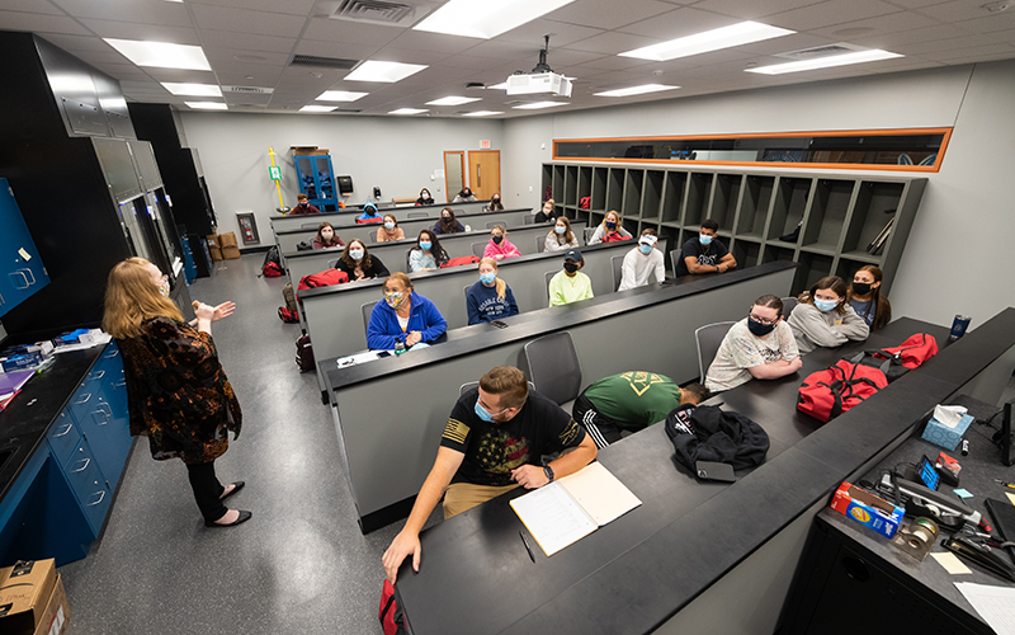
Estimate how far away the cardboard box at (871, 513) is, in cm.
137.2
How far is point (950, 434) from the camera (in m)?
1.80
